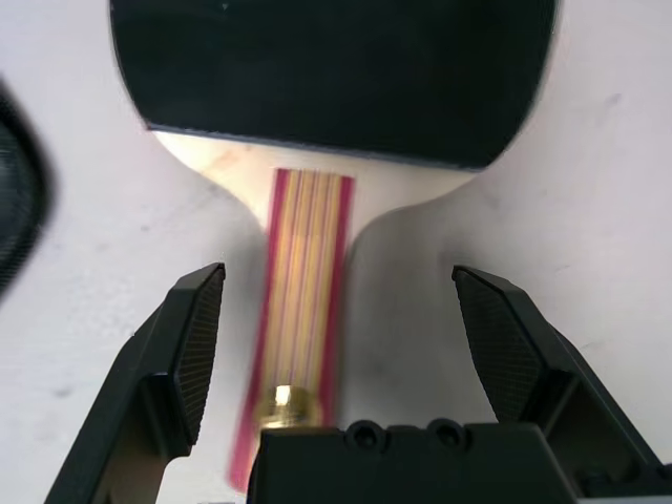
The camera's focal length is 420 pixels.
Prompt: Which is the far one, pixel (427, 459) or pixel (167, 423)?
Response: Pixel (167, 423)

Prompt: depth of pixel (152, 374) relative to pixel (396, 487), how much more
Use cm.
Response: Approx. 2.2 cm

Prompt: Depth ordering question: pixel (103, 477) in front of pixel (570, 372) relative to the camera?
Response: Yes

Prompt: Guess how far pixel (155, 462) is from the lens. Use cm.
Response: Approx. 8.4 cm

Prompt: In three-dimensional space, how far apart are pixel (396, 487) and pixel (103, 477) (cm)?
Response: Approx. 4.3 cm

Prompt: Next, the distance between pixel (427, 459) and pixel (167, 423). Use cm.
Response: Approx. 5.5 cm

